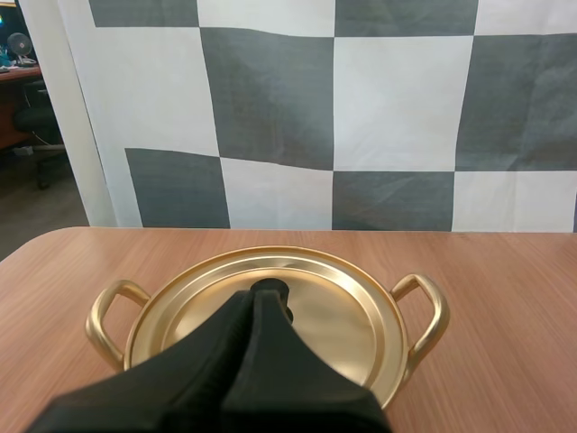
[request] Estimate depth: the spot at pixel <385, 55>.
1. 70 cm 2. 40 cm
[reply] 2
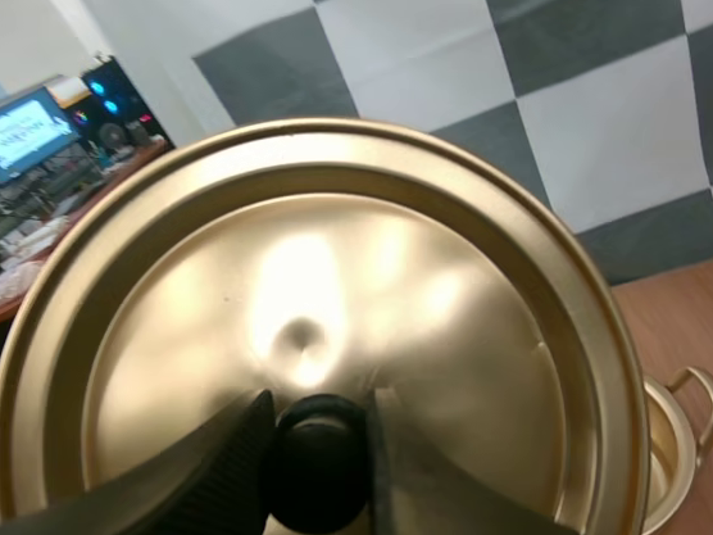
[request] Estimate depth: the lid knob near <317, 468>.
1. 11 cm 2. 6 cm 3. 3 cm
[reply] 1
